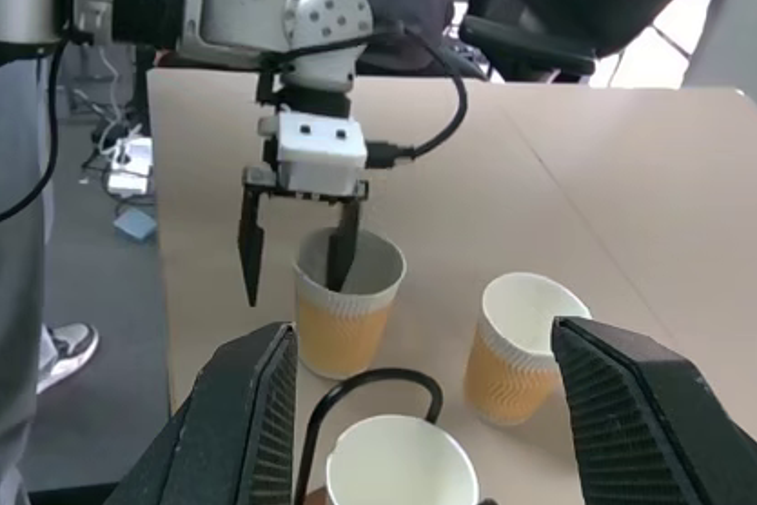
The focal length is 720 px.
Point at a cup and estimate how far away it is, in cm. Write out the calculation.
Location: (512, 371)
Endpoints: (492, 420), (547, 278)
Span in pixels = sqrt((547 - 492)**2 + (420 - 278)**2) = 152 px
Physical span ~ 10.0 cm
Depth = focal length * physical span / span in pixels = 720 * 10.0 / 152 = 47.4 cm
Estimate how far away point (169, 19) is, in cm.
39.8
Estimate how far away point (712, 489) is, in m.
0.064
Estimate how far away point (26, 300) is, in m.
0.759
